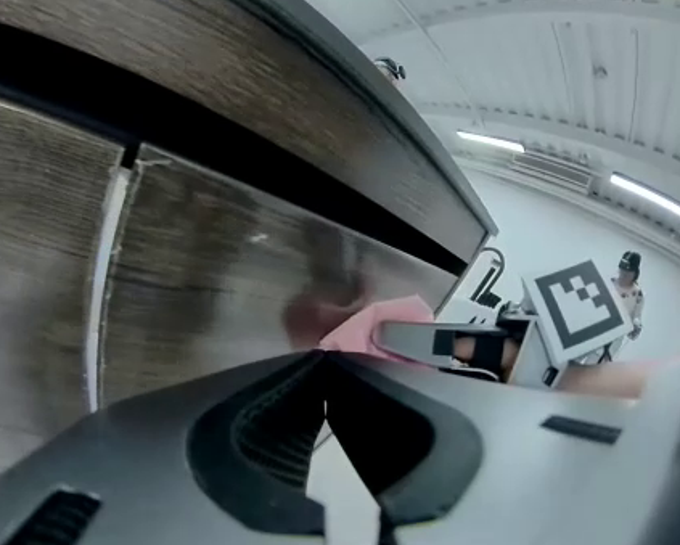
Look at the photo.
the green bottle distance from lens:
Green bottle not found
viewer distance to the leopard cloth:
Not in frame
the spot at pixel 235,187 camera distance:
4.3 inches
estimated depth of the cloth:
8.8 inches
closest between the spot at pixel 264,53 and the spot at pixel 463,34:
The spot at pixel 264,53
